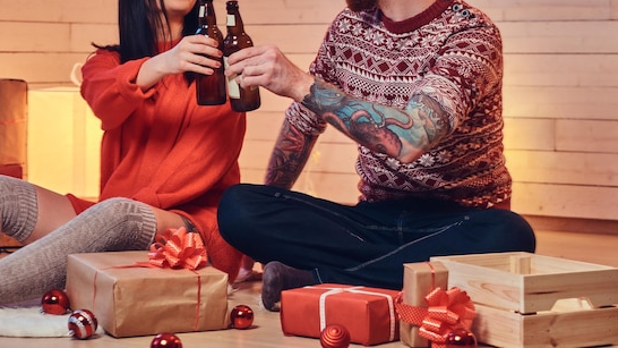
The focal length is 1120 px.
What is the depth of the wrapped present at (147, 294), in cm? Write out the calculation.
Endpoints: (66, 293), (228, 285)
Actual size ≈ 33.5 cm
Size in the image = sqrt((228 - 66)^2 + (293 - 285)^2) = 162 px
Distance = focal length * actual size / size in the image = 1120 * 33.5 / 162 = 231.6 cm
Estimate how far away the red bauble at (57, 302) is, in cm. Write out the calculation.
Endpoints: (40, 302), (69, 302)
Actual size ≈ 6.2 cm
Size in the image = 69 - 40 = 29 px
Distance = focal length * actual size / size in the image = 1120 * 6.2 / 29 = 239.4 cm
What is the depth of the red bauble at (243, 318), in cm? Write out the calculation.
Endpoints: (241, 304), (241, 329)
Actual size ≈ 5.3 cm
Size in the image = 329 - 304 = 25 px
Distance = focal length * actual size / size in the image = 1120 * 5.3 / 25 = 237.4 cm
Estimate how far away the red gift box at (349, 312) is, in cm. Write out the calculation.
Endpoints: (280, 308), (398, 320)
Actual size ≈ 24.1 cm
Size in the image = sqrt((398 - 280)^2 + (320 - 308)^2) = 119 px
Distance = focal length * actual size / size in the image = 1120 * 24.1 / 119 = 226.8 cm
